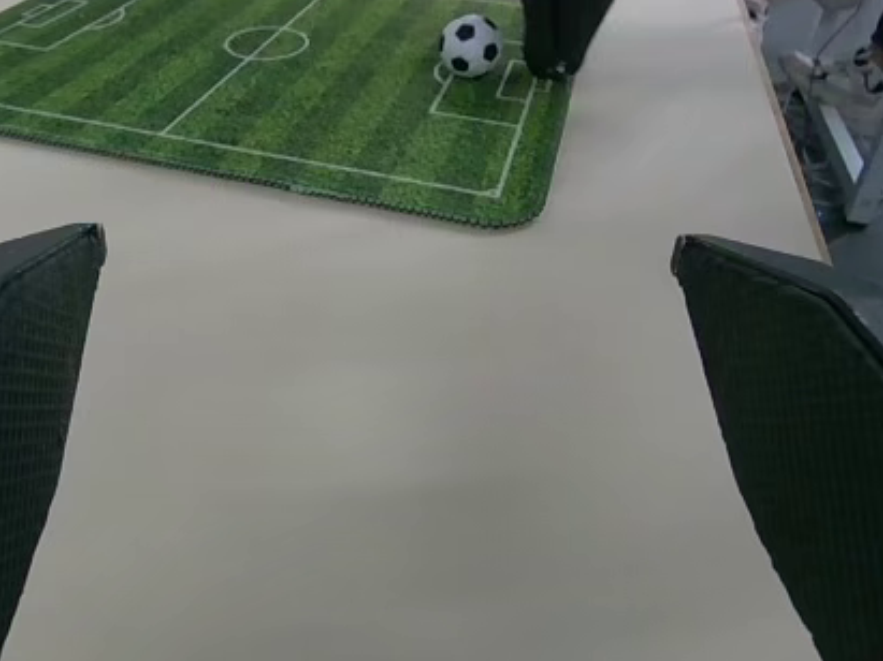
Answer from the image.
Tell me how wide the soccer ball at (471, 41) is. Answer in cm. 2.2 centimeters
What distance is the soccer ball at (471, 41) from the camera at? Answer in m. 0.299 meters
